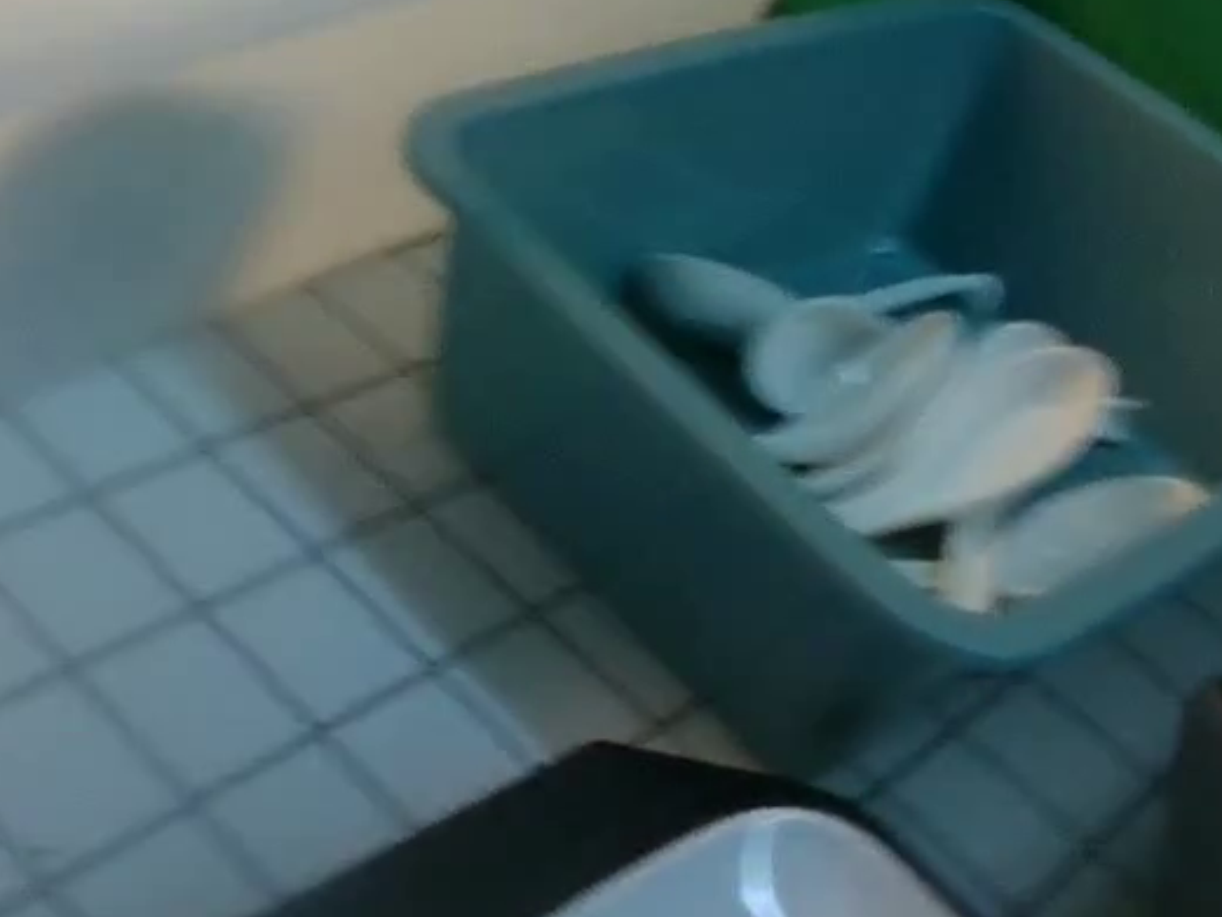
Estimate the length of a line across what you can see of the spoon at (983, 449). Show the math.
Real span: about 3.6 cm
Edges: (937, 404), (1024, 489)
Span in pixels = sqrt((1024 - 937)^2 + (489 - 404)^2) = 122 px
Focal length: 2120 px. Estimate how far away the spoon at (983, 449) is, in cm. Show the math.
Distance from the camera = focal length * real span / span in pixels = 2120 * 3.6 / 122 = 62.6 cm
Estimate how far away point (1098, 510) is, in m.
0.633
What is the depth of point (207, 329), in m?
0.631
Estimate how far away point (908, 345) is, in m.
0.654
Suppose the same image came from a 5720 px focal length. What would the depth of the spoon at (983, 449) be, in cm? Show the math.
Distance from the camera = focal length * real span / span in pixels = 5720 * 3.6 / 122 = 168.8 cm
